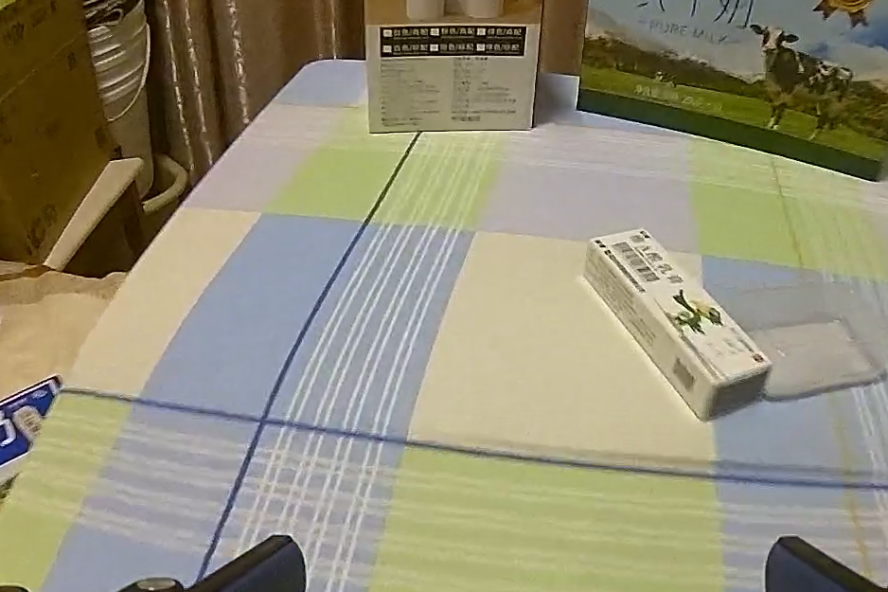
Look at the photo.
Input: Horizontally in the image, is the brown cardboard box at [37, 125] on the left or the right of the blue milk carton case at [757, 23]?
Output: Left
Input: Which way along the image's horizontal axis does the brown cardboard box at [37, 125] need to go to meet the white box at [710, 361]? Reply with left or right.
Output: Right
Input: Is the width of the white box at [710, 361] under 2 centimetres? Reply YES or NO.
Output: NO
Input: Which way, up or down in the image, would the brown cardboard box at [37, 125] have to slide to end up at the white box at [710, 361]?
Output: Down
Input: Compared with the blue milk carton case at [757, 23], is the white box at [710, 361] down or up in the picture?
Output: Down
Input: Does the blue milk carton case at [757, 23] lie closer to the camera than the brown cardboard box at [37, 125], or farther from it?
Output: Closer
